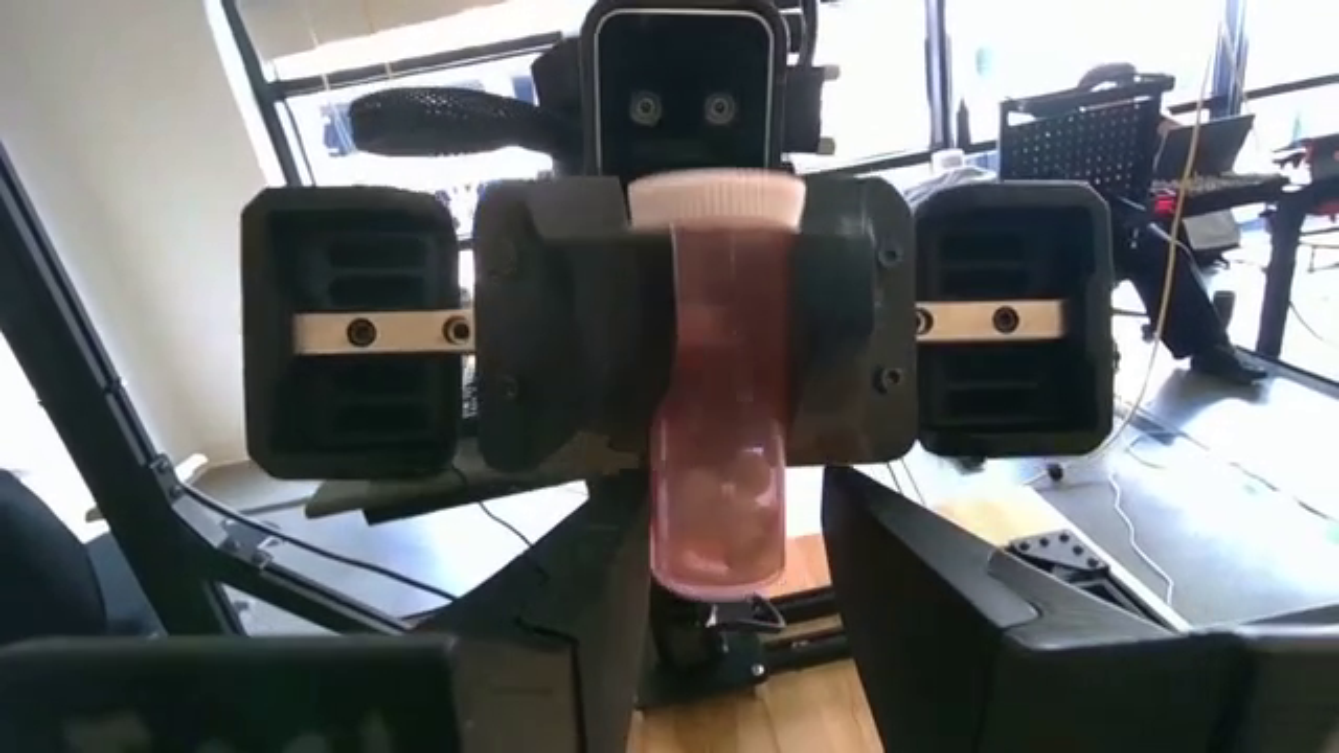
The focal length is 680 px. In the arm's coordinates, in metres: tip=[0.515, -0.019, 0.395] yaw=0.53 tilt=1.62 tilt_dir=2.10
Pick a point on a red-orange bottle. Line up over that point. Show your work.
Red-orange bottle: pixel (716, 471)
Going straight down, the gripper lands at: (758, 551)
Gap right in the image ≈ -0.004 m
Gap up in the image ≈ 0.008 m
Image right, in the arm's axes = (cos(yaw), sin(yaw)) = (cos(0.53), sin(0.53)) = (0.863, 0.506)
Image up, in the arm's axes = (-sin(yaw), cos(yaw)) = (-0.506, 0.863)
Move = gap right × image right + gap up × image up = -0.004 × (0.863, 0.506) + 0.008 × (-0.506, 0.863) = (-0.008, 0.005) m
Goal = tip + move = (0.515, -0.019) + (-0.008, 0.005) = (0.507, -0.014) m
Length of the move = √((-0.008)² + 0.005²) = 0.009 m
Lined up to begin with (within 0.02 m)? 0.009 < 0.02, so yes
